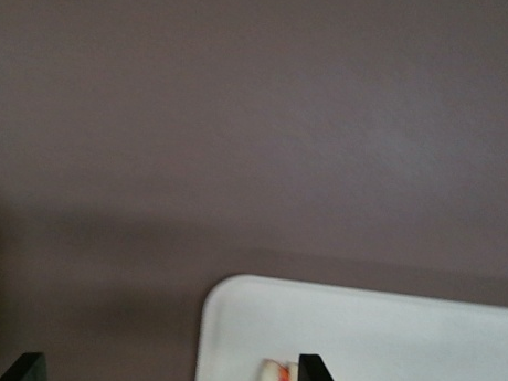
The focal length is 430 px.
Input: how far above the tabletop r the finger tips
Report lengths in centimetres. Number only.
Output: 18.0
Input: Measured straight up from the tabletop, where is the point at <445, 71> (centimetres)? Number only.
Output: 0.0
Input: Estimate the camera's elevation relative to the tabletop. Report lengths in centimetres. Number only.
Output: 33.5
